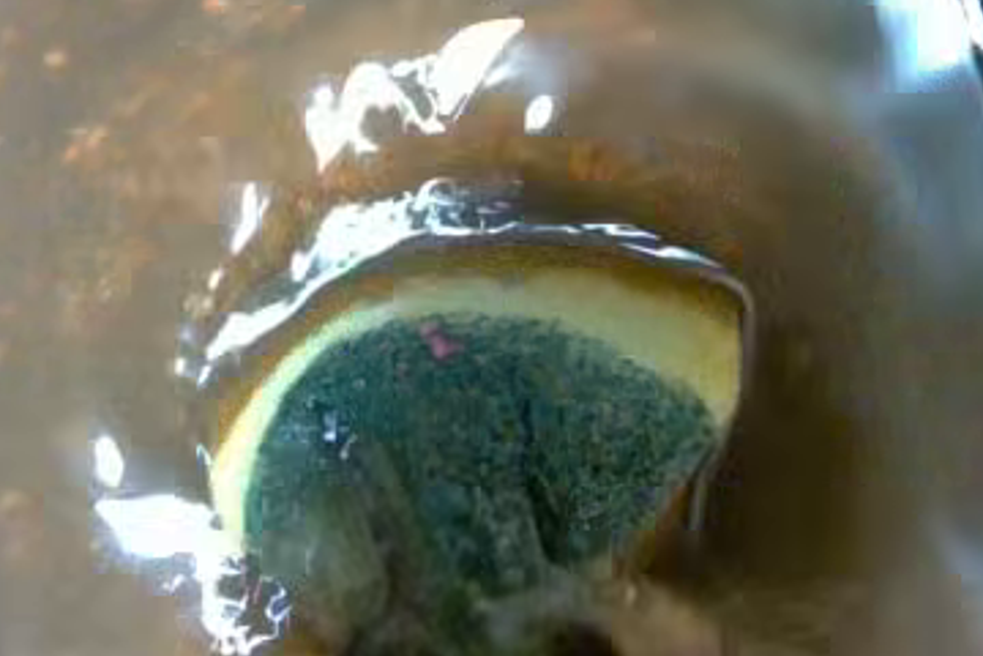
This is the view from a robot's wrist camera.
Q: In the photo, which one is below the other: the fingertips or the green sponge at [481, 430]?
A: The fingertips.
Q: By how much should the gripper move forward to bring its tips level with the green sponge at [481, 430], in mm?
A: Around 6 mm.
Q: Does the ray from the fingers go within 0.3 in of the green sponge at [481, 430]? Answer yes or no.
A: No.
